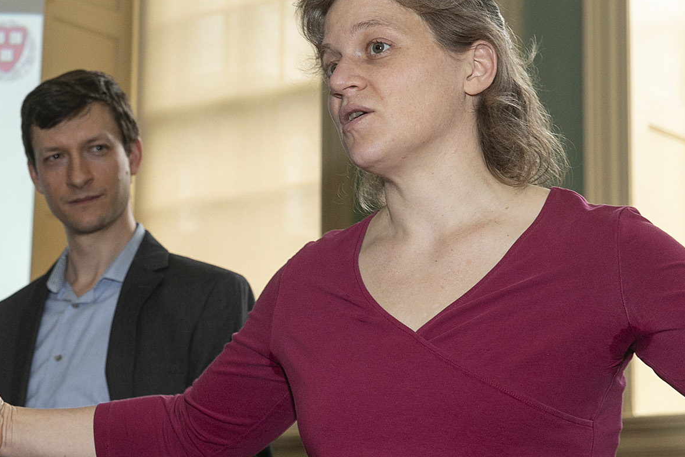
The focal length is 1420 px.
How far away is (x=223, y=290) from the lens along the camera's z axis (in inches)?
98.1

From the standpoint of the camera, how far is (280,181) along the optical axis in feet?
17.3

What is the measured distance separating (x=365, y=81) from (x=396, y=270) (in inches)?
8.0

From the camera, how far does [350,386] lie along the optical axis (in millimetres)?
1333

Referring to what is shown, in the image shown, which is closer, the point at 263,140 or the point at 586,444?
the point at 586,444

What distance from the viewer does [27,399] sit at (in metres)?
2.49

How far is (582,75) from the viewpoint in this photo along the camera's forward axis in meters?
4.33

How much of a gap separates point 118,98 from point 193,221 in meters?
2.72

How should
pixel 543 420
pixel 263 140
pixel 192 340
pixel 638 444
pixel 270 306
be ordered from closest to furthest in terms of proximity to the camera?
pixel 543 420 < pixel 270 306 < pixel 192 340 < pixel 638 444 < pixel 263 140

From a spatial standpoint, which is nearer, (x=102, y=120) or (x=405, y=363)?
(x=405, y=363)

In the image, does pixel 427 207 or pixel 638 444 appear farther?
pixel 638 444

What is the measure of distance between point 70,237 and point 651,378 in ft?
7.24

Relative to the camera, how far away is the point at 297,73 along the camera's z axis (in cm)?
530

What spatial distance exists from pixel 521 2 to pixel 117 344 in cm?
239

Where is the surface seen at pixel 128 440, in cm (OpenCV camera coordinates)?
(-24, 23, 156)

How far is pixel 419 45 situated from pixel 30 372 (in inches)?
50.5

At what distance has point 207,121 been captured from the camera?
5.52 metres

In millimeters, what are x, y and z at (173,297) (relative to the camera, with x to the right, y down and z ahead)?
(-296, 120, 2477)

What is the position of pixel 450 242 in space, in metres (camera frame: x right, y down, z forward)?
(0.11, 0.01, 1.43)

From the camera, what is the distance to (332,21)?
1.52 meters

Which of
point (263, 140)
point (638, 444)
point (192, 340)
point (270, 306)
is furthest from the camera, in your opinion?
point (263, 140)

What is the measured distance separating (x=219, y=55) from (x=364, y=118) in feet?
13.6

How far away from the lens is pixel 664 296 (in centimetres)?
127
